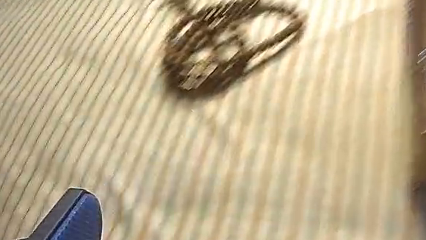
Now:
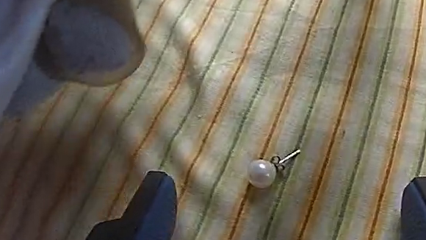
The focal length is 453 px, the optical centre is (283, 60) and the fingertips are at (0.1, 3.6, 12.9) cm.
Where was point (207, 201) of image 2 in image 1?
out of view
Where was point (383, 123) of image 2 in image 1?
[240, 239]
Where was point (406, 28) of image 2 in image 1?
[261, 169]
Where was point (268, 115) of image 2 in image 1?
[170, 238]
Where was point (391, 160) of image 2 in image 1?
out of view
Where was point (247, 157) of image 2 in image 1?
out of view
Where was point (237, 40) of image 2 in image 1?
[150, 189]
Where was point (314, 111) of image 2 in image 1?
[198, 234]
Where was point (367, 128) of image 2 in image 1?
out of view
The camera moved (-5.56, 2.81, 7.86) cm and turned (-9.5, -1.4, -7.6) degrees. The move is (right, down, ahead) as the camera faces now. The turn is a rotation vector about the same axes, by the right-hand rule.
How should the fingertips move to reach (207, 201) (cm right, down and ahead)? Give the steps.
Match in image 1: out of view, so can't triangulate
Estimated depth ~ 12.7 cm
Right of the camera ~ -2.2 cm
Down from the camera ~ 4.1 cm
From the fingertips = (right, down, depth) - fingertips = (-2.2, 4.1, 12.7) - (0.1, 3.6, 12.9) = (-2.3, 0.5, -0.2) cm
Between the fingers? maybe
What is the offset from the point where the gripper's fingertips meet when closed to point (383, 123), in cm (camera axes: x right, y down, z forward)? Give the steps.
Match in image 1: (240, 239)
Lens distortion: significant, but it mostly cancels in the depth
Without the rotation = (240, 239) rotated by (9.5, 1.4, 7.6) degrees = (236, 151)
Disparity in x = 236 - 383 = -147 px
Pixels from centre = 236 - 283 = -47 px
Depth = (focal length * move right - pixels from centre * move ahead) / disparity = (453 * (-5.56) - (-47) * 7.86) / (-147) = (-2518.68 - (-369.42)) / (-147) = -2149.26 / (-147) = 14.6 cm
Right of the camera = (x - centre x) * depth / focal length = (383 - 283) * 14.6 / 453 = 3.2 cm
Down from the camera = (y - centre y) * depth / focal length = (123 - 60) * 14.6 / 453 = 2.0 cm
From the fingertips = (right, down, depth) - fingertips = (3.2, 2.0, 14.6) - (0.1, 3.6, 12.9) = (3.1, -1.6, 1.7) cm
Between the fingers? no
